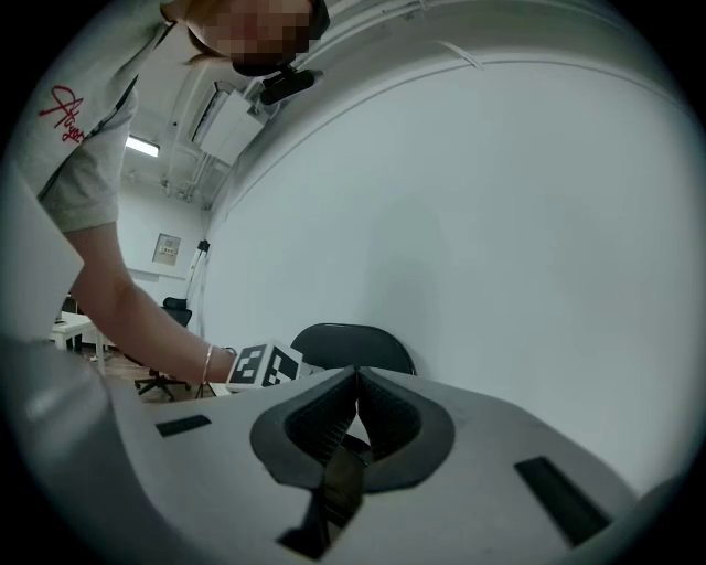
<question>I want the one farther from the camera, the surface at 263,188 or the surface at 234,220.</question>
<answer>The surface at 234,220.</answer>
<question>Estimate the distance from the camera to the surface at 228,283. [inches]</question>
<answer>45.7 in.</answer>
<question>Depth to the surface at 376,276, please. [inches]</question>
<answer>18.7 in.</answer>
<question>Which is further off, the surface at 285,149 or the surface at 310,129?</question>
<answer>The surface at 285,149.</answer>
<question>Estimate the distance from the camera to the surface at 469,178. [inches]</question>
<answer>14.4 in.</answer>
<question>So how far is the surface at 263,188 from the surface at 310,129, in inches?</question>
<answer>22.1 in.</answer>
<question>Between the surface at 234,220 and the surface at 285,149, what's the distance, in inches?</question>
<answer>33.2 in.</answer>
